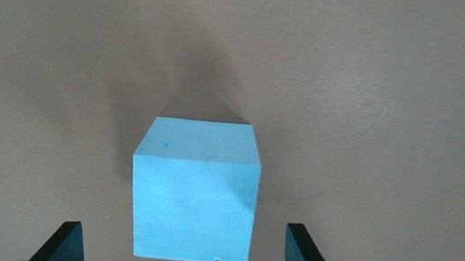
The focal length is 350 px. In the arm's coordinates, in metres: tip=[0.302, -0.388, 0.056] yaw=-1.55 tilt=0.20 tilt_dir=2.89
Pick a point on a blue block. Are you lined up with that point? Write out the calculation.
Blue block: pixel (196, 193)
Where the gripper would land: (186, 232)
Error right in the picture ≈ 0.005 m
Error up in the picture ≈ 0.022 m
Picture right, in the arm's axes = (cos(yaw), sin(yaw)) = (cos(-1.55), sin(-1.55)) = (0.021, -1.000)
Picture up, in the arm's axes = (-sin(yaw), cos(yaw)) = (1.000, 0.021)
Move = error right × picture right + error up × picture up = 0.005 × (0.021, -1.000) + 0.022 × (1.000, 0.021) = (0.022, -0.005) m
Goal = tip + move = (0.302, -0.388) + (0.022, -0.005) = (0.324, -0.393) m
Length of the move = √(0.022² + (-0.005)²) = 0.023 m
Lined up (within 0.02 m)? 0.023 ≥ 0.02, so no
